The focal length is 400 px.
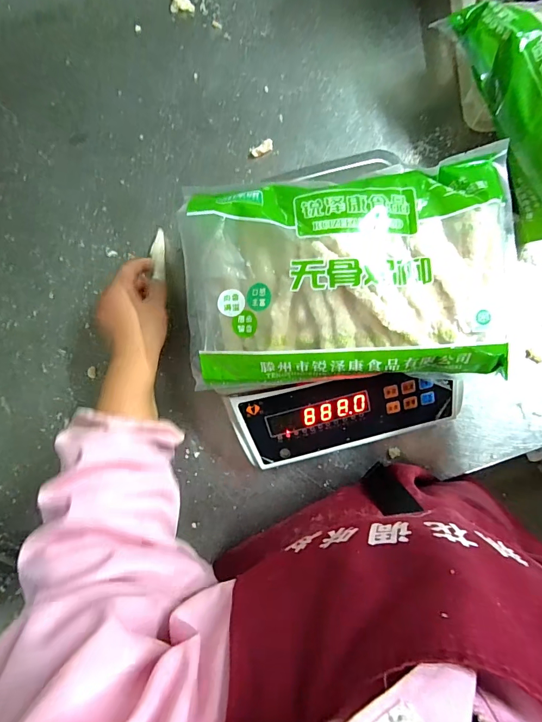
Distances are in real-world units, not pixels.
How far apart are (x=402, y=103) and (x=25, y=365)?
0.656 meters

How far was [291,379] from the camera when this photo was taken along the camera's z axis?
398 mm

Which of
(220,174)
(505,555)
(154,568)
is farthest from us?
(220,174)

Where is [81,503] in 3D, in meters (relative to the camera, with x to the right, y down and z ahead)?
(-0.160, 0.120, 0.336)

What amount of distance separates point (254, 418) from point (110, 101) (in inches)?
20.14

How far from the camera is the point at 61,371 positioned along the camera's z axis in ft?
1.863

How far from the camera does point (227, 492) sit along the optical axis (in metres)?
0.544

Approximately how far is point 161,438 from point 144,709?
0.247 m

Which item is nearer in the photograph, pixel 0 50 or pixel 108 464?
pixel 108 464

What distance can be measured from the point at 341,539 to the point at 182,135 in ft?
1.867

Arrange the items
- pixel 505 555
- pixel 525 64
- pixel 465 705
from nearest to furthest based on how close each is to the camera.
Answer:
pixel 465 705 < pixel 505 555 < pixel 525 64

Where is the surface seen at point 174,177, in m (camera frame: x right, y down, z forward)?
(-0.140, -0.265, 0.573)

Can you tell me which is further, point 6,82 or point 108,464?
point 6,82

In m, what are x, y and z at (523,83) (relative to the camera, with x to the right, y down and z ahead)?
(0.284, -0.312, 0.443)

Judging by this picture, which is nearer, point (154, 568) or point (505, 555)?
point (505, 555)

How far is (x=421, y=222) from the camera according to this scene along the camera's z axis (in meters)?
0.372

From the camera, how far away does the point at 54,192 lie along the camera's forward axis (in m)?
0.582

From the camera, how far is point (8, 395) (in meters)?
0.569

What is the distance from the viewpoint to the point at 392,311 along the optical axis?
1.191 ft

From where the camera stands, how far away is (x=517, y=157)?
0.479 m

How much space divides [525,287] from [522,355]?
0.090 m

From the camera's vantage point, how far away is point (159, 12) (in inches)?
22.90

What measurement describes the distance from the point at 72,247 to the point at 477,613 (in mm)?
616
